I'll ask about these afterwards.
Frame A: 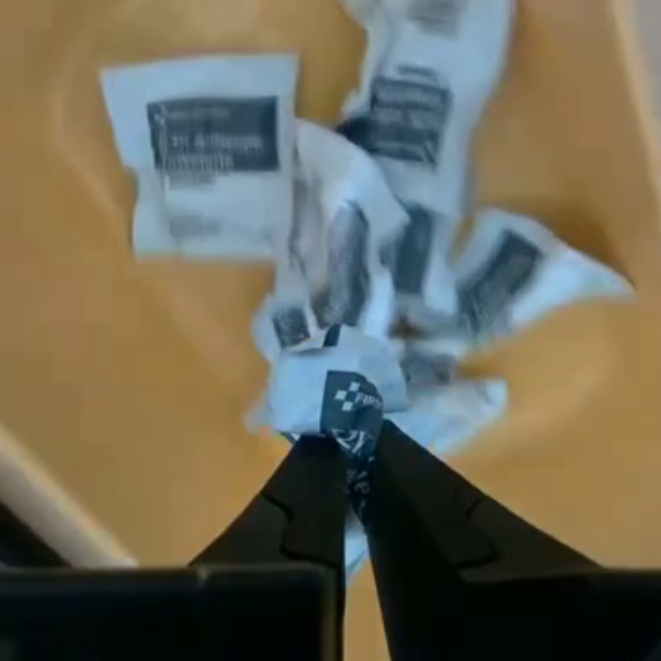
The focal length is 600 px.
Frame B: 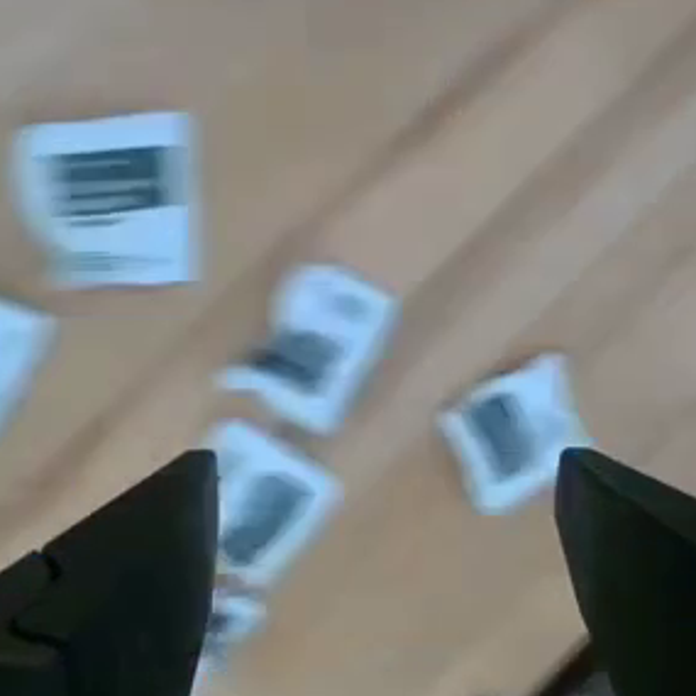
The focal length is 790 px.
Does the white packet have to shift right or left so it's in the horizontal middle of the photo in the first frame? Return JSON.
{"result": "right"}

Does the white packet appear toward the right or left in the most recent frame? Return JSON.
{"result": "left"}

